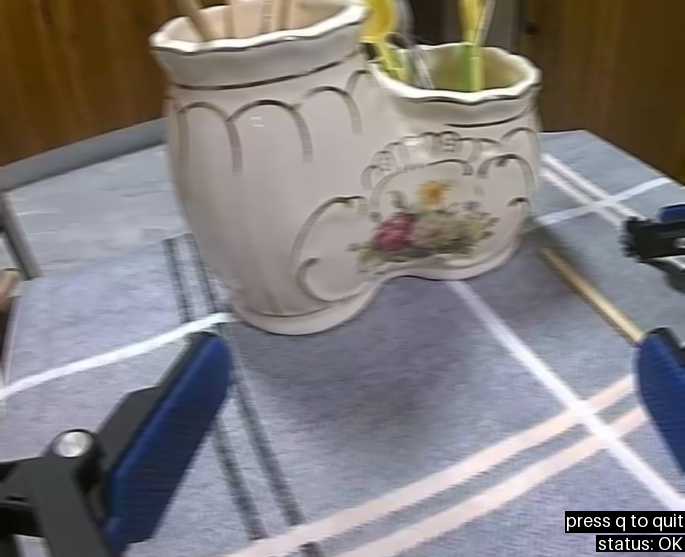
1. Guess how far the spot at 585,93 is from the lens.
54.1 cm, roughly.
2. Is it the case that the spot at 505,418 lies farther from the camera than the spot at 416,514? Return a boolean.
true
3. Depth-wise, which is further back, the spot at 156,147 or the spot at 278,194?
It would be the spot at 156,147.
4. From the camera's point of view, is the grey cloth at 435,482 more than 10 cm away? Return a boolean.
true
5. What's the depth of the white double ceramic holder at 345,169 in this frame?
Close to 17.6 cm.
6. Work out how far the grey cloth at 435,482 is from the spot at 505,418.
Somewhere around 3.8 cm.
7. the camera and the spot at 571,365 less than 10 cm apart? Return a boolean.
false
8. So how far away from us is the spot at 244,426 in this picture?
Its depth is about 19.3 cm.
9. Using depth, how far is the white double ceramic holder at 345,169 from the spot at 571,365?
It's about 12.4 cm.
